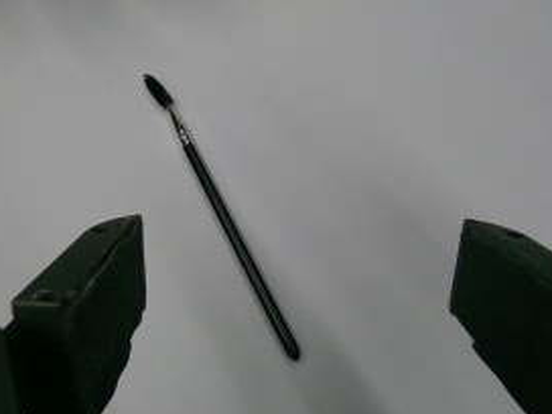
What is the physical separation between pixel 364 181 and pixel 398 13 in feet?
0.406

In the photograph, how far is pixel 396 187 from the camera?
0.700 feet

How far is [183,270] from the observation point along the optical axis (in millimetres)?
194

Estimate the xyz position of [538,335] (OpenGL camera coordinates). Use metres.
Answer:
(0.044, -0.022, -0.076)

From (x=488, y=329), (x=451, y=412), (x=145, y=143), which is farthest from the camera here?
(x=145, y=143)

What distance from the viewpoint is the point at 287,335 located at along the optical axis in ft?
0.586

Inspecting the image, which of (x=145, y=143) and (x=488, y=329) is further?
(x=145, y=143)

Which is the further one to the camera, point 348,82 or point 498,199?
point 348,82

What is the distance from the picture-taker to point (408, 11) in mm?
272

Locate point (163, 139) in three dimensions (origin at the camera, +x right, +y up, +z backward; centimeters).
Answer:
(-5.9, 3.6, -22.9)

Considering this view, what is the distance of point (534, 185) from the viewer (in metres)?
0.213

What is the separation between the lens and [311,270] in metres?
0.194

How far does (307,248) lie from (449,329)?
0.067 meters

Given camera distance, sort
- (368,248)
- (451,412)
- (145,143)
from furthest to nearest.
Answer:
(145,143)
(368,248)
(451,412)

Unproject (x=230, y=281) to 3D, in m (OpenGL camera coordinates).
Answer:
(-0.020, -0.032, -0.192)

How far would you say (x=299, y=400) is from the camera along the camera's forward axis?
169 millimetres

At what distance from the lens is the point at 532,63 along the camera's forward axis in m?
0.250

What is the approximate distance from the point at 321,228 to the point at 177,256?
67 millimetres

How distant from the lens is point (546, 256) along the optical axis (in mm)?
82

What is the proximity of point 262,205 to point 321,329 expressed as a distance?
0.206 feet

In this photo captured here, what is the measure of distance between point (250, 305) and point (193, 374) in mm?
36

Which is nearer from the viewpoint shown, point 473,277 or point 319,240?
point 473,277

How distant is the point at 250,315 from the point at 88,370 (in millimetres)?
118
